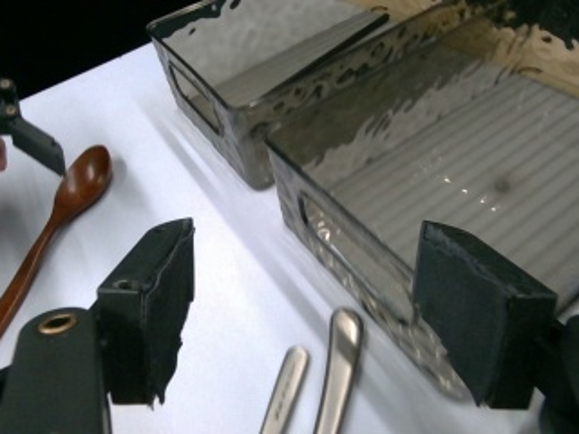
**Question:** Would you say the wooden spoon near (35,252) is behind the spot at pixel (219,353), depth-wise, from the camera's view?
**Answer:** Yes

**Question:** What is the depth value of the spot at pixel (310,103)? Answer in a sentence.
**Answer:** The camera is 0.252 metres from the spot at pixel (310,103).

**Question:** Check: the spot at pixel (234,96) nearer than 0.16 metres to camera?
**Answer:** No

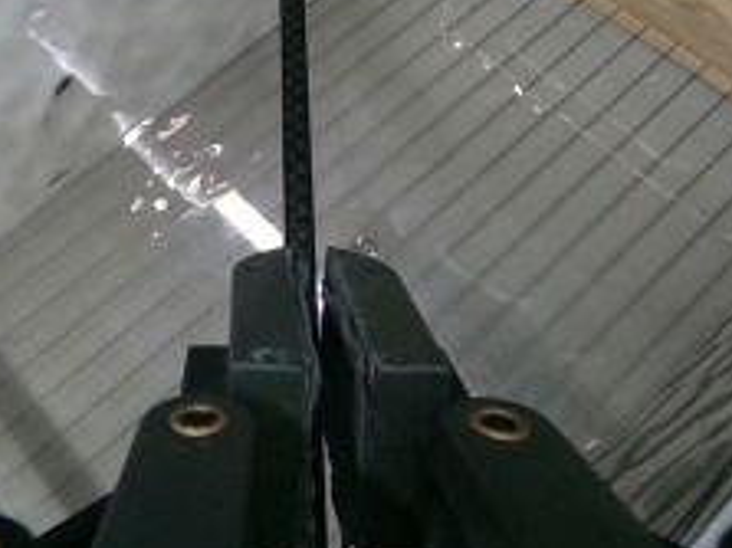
**Question:** Would you say the spot at pixel (471,175) is behind the spot at pixel (379,411), depth-wise, from the camera's view?
**Answer:** Yes

**Question:** What is the depth value of the spot at pixel (205,198)? Answer in a sentence.
**Answer:** The camera is 0.198 metres from the spot at pixel (205,198).

**Question:** Check: the spot at pixel (641,201) nearer than 0.1 metres to camera?
**Answer:** No

